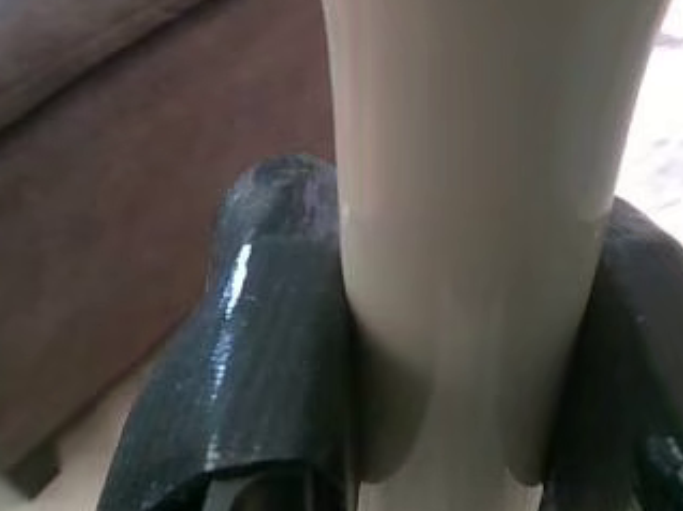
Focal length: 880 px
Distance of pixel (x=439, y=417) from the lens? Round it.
roughly 8 centimeters
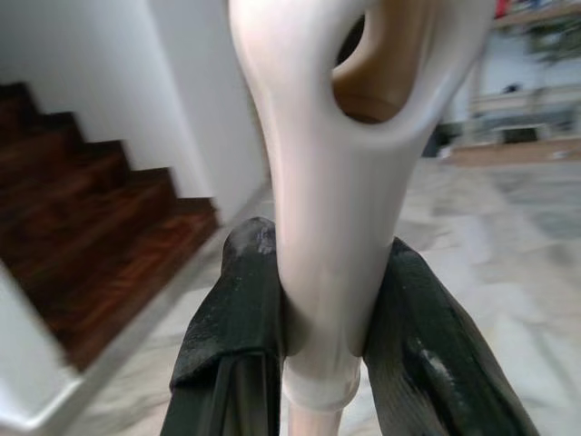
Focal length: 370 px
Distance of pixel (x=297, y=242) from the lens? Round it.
roughly 6 centimeters
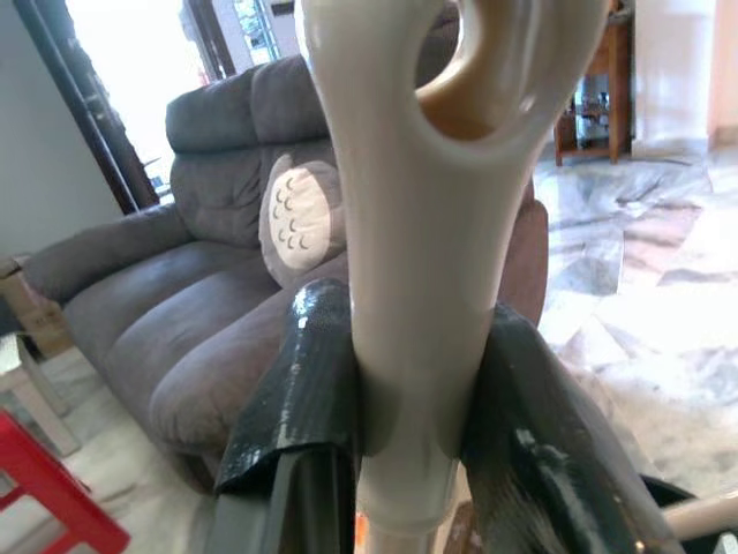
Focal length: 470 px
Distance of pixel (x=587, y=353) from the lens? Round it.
roughly 124 centimeters
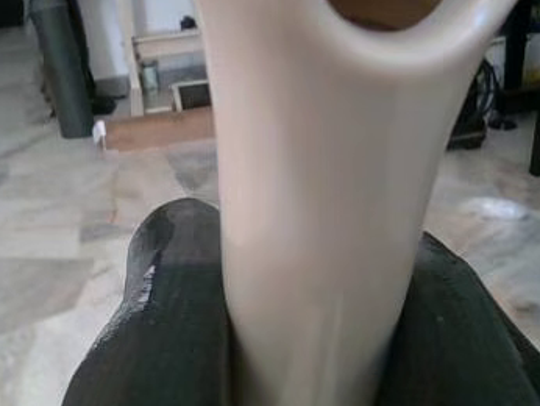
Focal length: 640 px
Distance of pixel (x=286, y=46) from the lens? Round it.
roughly 6 centimeters
